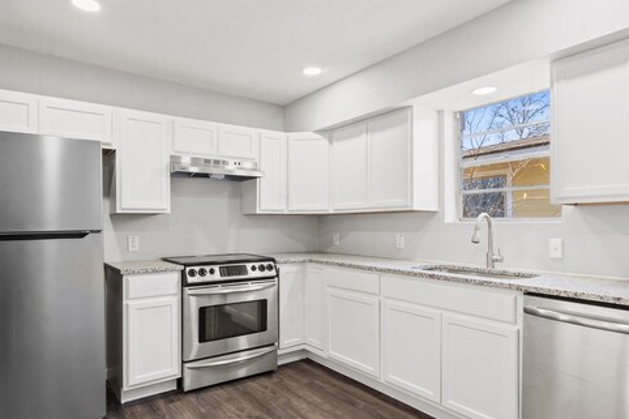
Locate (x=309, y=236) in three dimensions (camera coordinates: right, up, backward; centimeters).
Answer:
(-6, -31, -458)

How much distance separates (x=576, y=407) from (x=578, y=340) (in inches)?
12.7

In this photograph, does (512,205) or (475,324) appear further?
(512,205)

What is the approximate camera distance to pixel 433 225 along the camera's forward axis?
3341 mm

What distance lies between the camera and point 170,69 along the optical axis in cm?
349

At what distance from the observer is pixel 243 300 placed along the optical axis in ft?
10.7

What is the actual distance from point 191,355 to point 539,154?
2904mm

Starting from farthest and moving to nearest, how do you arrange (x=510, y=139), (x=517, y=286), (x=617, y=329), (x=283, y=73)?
(x=283, y=73)
(x=510, y=139)
(x=517, y=286)
(x=617, y=329)

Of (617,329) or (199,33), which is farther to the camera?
(199,33)

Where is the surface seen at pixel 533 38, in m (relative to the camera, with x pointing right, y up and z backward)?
(1.23, 0.96, -2.32)

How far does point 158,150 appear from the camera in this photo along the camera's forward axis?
3.29 metres

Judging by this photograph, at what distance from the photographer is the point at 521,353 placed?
2118 mm

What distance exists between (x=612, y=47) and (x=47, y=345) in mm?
3464

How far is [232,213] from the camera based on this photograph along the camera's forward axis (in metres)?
4.08

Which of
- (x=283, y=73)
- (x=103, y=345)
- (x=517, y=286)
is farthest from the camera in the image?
(x=283, y=73)

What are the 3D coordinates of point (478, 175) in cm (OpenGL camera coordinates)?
(129, 27, -323)

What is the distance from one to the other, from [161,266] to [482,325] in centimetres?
221

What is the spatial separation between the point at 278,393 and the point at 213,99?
2.78 m

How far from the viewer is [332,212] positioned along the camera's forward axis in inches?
157

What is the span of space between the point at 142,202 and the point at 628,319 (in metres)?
3.12

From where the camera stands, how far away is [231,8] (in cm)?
251

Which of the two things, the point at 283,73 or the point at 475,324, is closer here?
the point at 475,324
